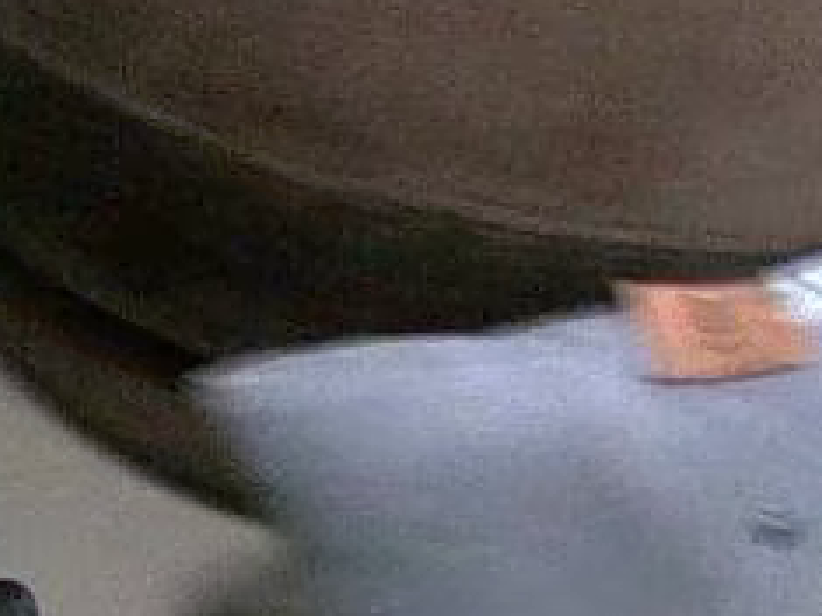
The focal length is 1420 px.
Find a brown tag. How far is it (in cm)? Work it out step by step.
Location: (715, 330)
Edge pixels: (646, 333), (811, 327)
Apparent span = sqrt((811 - 646)**2 + (333 - 327)**2) = 165 px
True span ~ 5.1 cm
Distance from the camera = focal length * true span / apparent span = 1420 * 5.1 / 165 = 43.9 cm
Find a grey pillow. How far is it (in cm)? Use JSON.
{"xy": [613, 600], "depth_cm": 44.8}
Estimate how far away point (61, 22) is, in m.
0.47
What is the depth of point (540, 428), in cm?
43.2
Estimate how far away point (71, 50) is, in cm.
47.4
